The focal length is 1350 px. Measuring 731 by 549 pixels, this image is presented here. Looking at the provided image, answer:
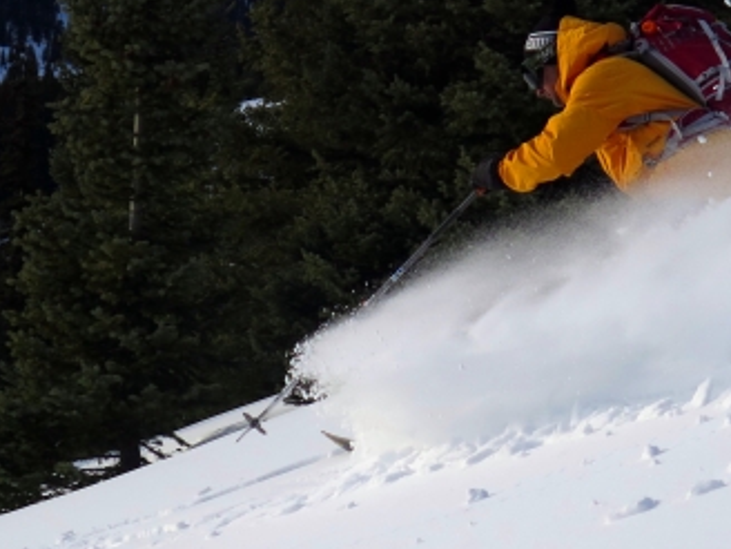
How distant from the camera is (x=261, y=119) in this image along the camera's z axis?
18377 mm

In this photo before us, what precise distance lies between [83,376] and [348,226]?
4635 millimetres

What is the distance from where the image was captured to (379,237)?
15.2 metres

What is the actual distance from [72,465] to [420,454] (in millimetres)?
10835

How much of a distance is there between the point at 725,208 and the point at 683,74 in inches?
35.0

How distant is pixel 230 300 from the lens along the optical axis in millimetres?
19823

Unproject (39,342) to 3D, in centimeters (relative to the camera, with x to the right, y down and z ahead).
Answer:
(-426, 85, 1866)

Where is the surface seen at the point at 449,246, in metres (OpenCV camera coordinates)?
(0.93, -0.31, 15.07)

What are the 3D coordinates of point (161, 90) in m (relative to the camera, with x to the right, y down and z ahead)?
(-2.76, -2.51, 18.67)

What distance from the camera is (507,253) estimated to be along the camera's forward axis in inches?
507

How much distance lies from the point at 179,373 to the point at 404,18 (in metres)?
6.34

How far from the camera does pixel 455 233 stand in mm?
15337

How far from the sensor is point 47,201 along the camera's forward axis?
19487 mm

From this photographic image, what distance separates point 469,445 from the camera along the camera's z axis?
7.48m

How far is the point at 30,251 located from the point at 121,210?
4.53ft

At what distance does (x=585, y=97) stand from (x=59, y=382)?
39.3 ft

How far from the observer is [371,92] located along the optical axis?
1549 centimetres

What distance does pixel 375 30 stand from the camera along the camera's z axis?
593 inches
